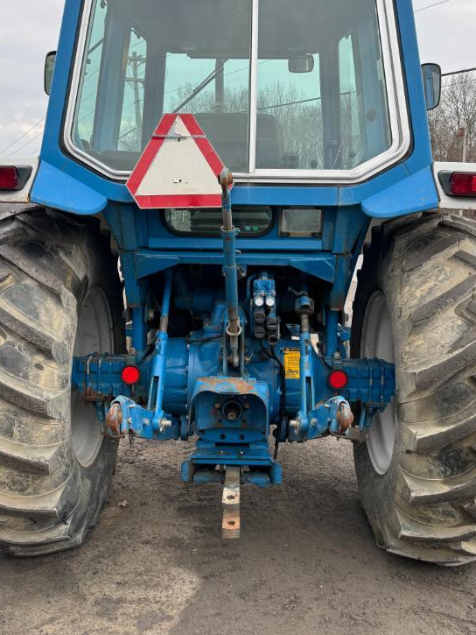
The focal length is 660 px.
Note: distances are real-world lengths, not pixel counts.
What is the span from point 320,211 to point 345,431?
0.95 metres

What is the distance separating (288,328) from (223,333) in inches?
18.6

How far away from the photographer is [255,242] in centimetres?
293

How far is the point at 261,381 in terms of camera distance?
9.43 feet

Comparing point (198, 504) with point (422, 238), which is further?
point (198, 504)

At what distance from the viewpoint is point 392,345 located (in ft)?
10.7

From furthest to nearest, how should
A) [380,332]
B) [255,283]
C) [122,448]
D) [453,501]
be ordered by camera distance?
1. [122,448]
2. [380,332]
3. [255,283]
4. [453,501]

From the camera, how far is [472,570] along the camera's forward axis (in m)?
2.95

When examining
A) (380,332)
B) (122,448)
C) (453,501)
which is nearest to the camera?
(453,501)

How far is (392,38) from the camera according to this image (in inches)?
113

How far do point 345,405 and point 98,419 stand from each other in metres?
1.35

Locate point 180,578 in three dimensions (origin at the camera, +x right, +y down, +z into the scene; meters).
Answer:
(-0.24, 1.10, 2.85)

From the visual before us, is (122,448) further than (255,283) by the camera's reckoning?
Yes

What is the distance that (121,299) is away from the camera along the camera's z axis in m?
3.65

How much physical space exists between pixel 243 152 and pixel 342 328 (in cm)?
117

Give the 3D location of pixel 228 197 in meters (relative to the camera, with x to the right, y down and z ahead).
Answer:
(-0.03, -0.42, 2.28)

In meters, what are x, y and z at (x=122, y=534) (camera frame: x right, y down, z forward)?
(-0.55, 1.03, 3.22)

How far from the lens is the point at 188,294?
11.1 feet

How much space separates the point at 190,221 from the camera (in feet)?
9.81

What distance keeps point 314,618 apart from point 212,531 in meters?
0.81

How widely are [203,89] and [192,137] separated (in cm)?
61

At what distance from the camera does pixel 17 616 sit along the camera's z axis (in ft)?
8.42

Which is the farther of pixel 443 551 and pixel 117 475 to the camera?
pixel 117 475
